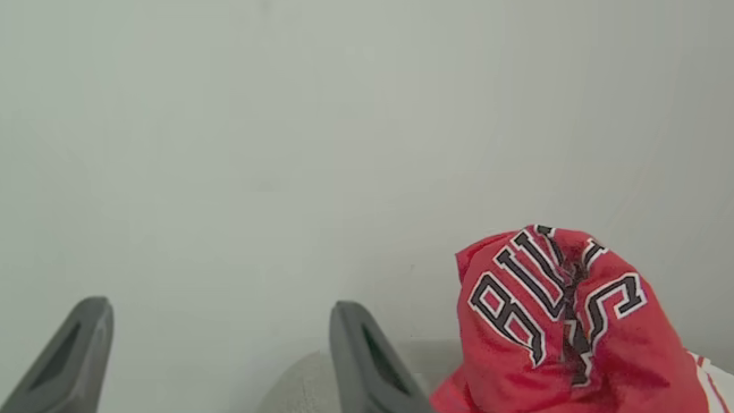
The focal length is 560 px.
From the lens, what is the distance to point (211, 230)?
1.803 ft

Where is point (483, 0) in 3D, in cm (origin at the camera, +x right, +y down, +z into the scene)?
(9.8, -18.2, 55.4)

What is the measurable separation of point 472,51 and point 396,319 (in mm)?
285

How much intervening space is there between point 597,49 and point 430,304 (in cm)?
29.5

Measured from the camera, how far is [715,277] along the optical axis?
0.73 meters

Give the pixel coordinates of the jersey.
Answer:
[568,351]

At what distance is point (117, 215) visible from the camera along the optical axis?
0.52 meters

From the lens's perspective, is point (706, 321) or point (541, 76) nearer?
point (541, 76)

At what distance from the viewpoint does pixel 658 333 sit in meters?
0.34

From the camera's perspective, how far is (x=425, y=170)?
0.59 meters

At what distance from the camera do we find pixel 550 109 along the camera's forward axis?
606 millimetres

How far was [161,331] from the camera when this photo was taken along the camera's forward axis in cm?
56.8

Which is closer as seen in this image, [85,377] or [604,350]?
[85,377]

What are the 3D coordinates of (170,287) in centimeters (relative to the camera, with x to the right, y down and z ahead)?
(-20.8, 8.4, 55.5)

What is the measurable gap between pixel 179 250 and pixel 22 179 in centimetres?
17.0

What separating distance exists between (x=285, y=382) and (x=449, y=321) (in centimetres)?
26.2

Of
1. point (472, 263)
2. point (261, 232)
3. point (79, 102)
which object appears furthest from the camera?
point (261, 232)

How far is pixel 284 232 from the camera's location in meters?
0.57
